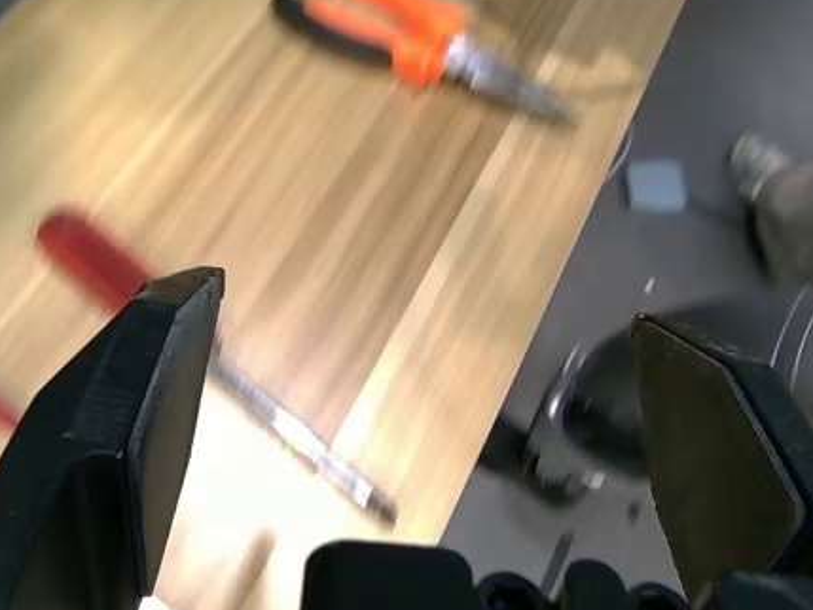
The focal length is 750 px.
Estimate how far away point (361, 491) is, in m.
0.281
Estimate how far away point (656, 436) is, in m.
0.113
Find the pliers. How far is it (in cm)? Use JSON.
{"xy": [423, 44], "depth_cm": 35.4}
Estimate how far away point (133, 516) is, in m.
0.083
